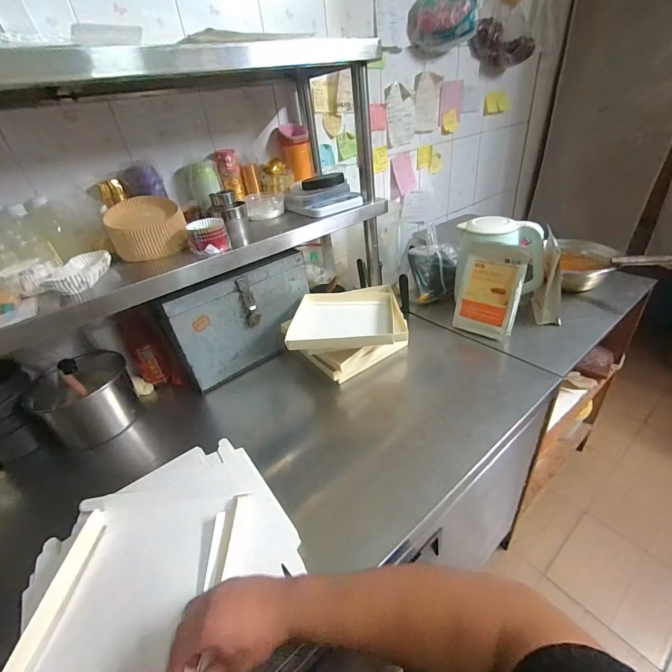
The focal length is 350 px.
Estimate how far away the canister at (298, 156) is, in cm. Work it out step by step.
Edges: (289, 123), (304, 180)
True size: about 16.5 cm
Size in the image = sqrt((304 - 289)^2 + (180 - 123)^2) = 59 px
Distance from the camera = focal length * true size / size in the image = 350 * 16.5 / 59 = 97.9 cm
